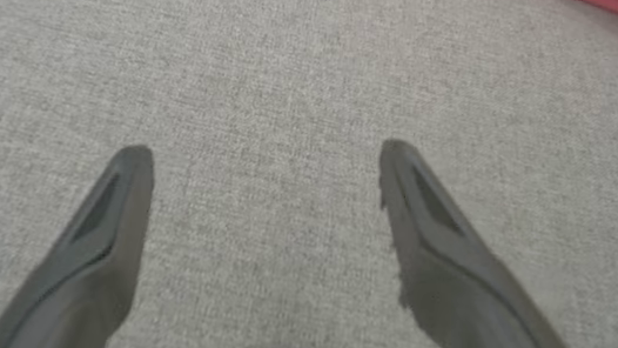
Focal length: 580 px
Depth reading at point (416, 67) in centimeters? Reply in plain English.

The z-distance from the camera to point (416, 67) is 19.5 centimetres.

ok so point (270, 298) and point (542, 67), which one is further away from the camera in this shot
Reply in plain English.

Comparing point (542, 67) and point (270, 298), the more distant object is point (542, 67).

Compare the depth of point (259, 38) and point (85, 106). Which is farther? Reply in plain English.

Looking at point (259, 38) and point (85, 106), the one further back is point (259, 38).

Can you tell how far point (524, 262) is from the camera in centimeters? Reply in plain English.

The picture puts point (524, 262) at a depth of 16.5 centimetres.

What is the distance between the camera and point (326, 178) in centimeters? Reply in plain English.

Along the camera's viewing axis, point (326, 178) is 16.3 centimetres out.

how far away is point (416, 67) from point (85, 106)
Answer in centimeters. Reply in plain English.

Measured point to point, point (85, 106) and point (416, 67) are 10.8 centimetres apart.

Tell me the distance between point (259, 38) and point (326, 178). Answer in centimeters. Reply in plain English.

The real-world distance between point (259, 38) and point (326, 178) is approximately 5.4 centimetres.

